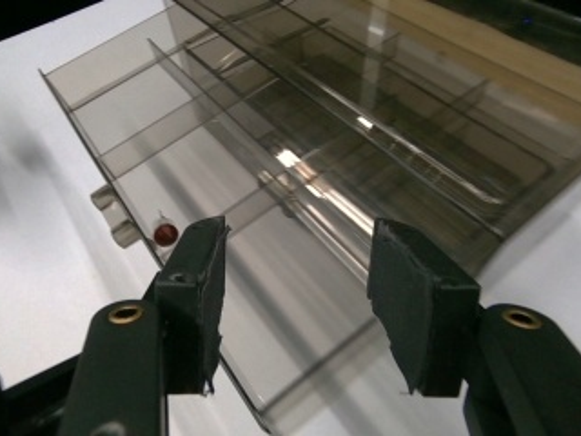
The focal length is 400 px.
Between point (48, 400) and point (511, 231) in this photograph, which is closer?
point (48, 400)

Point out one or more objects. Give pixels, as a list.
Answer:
- small dark red bead (164,235)

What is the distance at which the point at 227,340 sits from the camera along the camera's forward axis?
0.22 meters

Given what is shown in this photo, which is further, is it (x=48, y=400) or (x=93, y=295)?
(x=93, y=295)

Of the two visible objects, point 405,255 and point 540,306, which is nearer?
point 405,255

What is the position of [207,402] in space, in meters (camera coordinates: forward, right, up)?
(0.198, -0.043, -0.095)

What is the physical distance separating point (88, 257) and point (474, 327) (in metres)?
0.24

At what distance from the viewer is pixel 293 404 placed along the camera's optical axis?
0.379ft

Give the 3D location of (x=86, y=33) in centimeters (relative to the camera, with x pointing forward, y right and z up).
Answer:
(40.8, -22.1, 20.0)

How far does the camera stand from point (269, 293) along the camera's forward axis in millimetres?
231

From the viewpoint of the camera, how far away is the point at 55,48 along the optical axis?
0.40 m

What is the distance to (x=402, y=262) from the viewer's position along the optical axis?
8.5 centimetres

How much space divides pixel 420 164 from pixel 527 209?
0.04 meters

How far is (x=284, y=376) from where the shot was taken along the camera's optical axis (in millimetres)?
204

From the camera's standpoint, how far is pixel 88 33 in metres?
0.41

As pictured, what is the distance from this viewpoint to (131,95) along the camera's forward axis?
1.037 feet

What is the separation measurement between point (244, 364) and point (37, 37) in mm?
431

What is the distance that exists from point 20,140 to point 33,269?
5.50 inches
